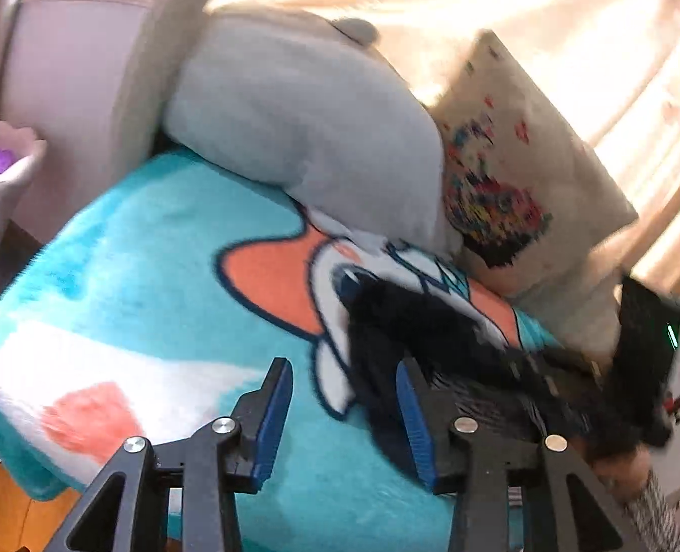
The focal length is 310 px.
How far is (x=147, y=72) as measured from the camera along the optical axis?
215mm

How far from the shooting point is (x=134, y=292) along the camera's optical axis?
0.543ft

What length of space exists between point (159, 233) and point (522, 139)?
0.390m

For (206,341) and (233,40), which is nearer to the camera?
(206,341)

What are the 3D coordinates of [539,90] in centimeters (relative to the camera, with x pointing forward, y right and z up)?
(27.1, 24.4, 23.3)

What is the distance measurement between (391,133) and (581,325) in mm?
676

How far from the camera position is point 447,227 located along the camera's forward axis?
16.95 inches

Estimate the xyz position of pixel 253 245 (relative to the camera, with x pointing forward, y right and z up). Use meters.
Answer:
(0.260, -0.075, 0.027)

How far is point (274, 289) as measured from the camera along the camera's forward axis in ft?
0.780

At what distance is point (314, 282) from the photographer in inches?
10.72

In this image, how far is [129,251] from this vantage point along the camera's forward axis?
0.590ft

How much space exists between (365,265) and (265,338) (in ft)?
0.548

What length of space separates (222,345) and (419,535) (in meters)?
0.187

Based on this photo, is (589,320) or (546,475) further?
(589,320)

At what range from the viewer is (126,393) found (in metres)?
0.127

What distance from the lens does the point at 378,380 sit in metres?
0.215

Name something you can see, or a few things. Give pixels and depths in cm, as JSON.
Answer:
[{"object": "grey plush pillow", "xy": [307, 113], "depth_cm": 26.8}, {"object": "turquoise cartoon blanket", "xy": [146, 268], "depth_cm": 18.1}, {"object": "cream floral cushion", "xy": [508, 189], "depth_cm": 34.4}, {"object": "dark navy pants", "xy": [413, 329], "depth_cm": 24.4}]

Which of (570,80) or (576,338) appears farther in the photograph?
(576,338)
